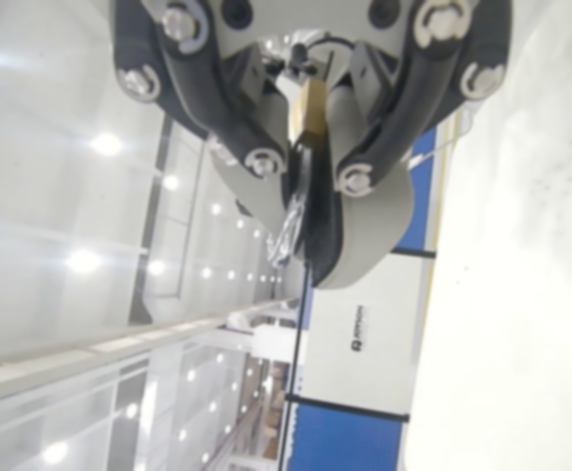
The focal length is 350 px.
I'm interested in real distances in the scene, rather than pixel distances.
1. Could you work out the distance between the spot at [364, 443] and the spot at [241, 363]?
~7.75 meters
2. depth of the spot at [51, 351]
The depth is 6.42 meters.
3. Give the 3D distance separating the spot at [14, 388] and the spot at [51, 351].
It comes to 1.61 meters.
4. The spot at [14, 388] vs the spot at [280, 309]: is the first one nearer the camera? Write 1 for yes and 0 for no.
1
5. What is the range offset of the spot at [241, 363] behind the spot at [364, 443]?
Close to 7.24 meters.
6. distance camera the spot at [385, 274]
Its depth is about 3.08 meters.
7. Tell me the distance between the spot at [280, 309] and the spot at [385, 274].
Around 7.94 meters, point to point.
